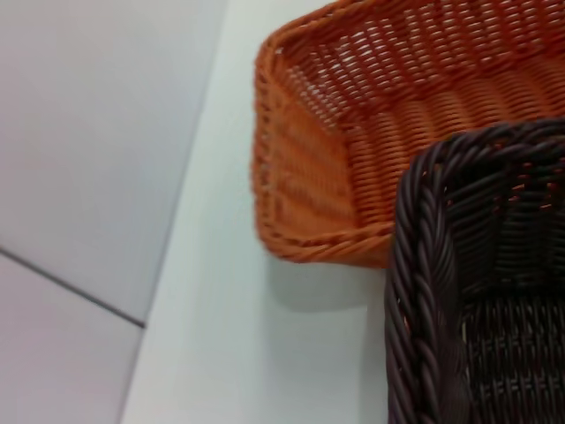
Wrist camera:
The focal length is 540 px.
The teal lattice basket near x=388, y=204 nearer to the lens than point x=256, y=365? not visible
What is the depth value of point x=237, y=298? Give it in cm. Leave out the unit. 44.4
Could you tell me how far apart the orange basket near x=371, y=116 and point x=116, y=335 really are? Give it in cm. Leave out the unit. 28.8
